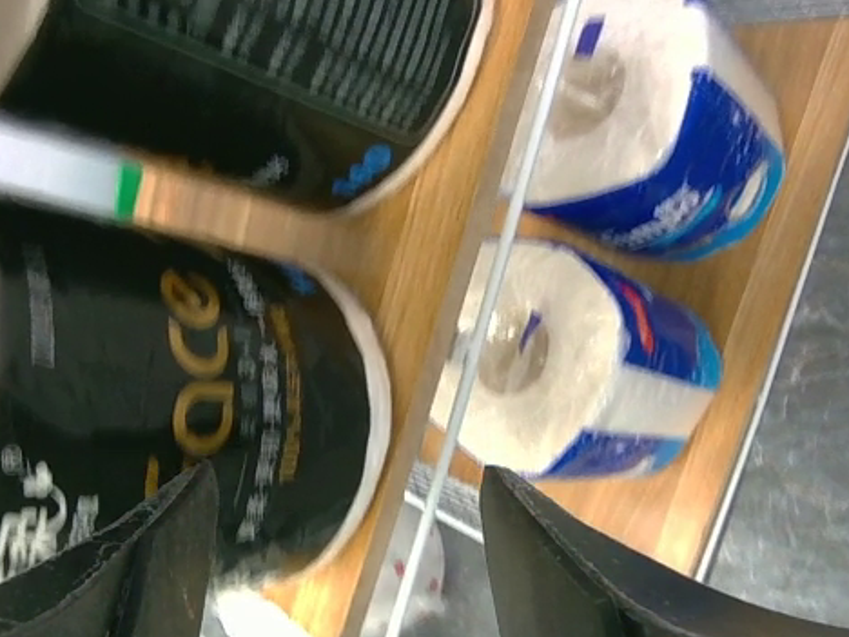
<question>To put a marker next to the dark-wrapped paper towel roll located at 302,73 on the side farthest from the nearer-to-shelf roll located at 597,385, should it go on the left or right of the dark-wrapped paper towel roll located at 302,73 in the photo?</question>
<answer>left</answer>
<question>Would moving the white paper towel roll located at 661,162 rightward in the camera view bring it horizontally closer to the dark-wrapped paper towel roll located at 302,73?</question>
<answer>no</answer>
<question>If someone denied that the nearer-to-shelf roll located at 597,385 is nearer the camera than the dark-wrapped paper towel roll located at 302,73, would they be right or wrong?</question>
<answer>right</answer>
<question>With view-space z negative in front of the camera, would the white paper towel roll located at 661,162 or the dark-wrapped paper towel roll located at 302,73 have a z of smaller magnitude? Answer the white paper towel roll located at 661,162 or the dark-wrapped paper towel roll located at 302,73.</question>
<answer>the dark-wrapped paper towel roll</answer>
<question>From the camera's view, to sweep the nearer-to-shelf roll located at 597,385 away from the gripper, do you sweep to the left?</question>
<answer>no</answer>
